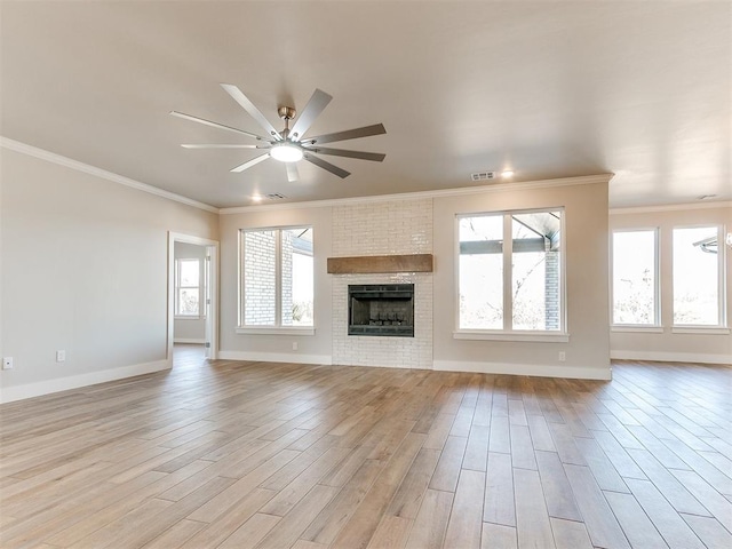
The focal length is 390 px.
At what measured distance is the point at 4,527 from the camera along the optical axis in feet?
6.08

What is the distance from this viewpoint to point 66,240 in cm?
463

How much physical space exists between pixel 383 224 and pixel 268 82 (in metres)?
3.62

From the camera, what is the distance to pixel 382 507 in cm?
205

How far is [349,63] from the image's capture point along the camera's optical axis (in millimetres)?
2670

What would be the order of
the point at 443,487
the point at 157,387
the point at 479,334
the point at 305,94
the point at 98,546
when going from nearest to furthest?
the point at 98,546 → the point at 443,487 → the point at 305,94 → the point at 157,387 → the point at 479,334

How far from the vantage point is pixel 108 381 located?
5039 millimetres

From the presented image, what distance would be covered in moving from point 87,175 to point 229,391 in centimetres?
323

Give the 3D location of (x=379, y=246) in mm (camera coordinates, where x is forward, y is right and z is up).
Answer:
(6301, 211, 450)

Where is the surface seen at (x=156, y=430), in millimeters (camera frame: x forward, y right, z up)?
(3217, -1722, -1281)

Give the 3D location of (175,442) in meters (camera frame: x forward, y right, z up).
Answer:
(2.97, -1.44, -1.27)

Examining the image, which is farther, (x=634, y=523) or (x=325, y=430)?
(x=325, y=430)

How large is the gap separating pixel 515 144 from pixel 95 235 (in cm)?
515

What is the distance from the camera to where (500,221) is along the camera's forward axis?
19.2 ft

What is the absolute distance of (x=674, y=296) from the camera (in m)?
6.81

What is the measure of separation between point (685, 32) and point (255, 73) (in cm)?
273

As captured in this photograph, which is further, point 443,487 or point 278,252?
point 278,252

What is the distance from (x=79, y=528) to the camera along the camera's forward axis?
6.09 feet

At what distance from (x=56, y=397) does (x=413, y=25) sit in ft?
16.3

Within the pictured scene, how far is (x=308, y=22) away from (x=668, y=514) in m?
3.28

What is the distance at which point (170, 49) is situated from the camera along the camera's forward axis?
2.52 metres

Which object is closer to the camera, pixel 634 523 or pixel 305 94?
pixel 634 523

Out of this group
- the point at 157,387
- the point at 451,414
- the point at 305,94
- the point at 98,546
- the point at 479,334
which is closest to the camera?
the point at 98,546
